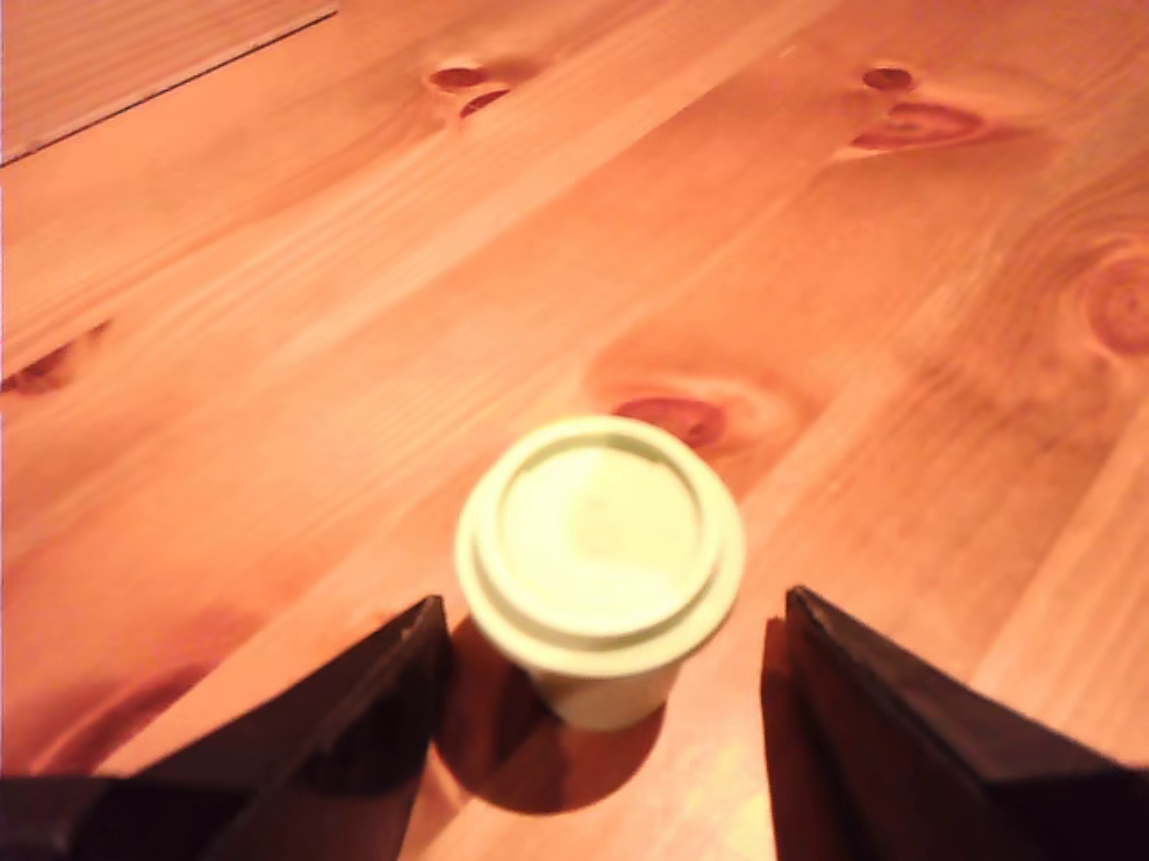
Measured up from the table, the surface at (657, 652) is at 1.5 in.
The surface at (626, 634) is 1.6 in above the table.
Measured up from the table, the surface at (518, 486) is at 1.6 in.
